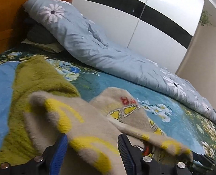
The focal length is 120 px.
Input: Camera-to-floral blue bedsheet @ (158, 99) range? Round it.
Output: Depth: 64 cm.
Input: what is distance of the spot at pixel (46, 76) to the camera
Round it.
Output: 33 cm.
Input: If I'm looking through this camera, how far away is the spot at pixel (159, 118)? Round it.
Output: Close to 48 cm.
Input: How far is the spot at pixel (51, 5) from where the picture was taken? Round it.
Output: It's roughly 49 cm from the lens.
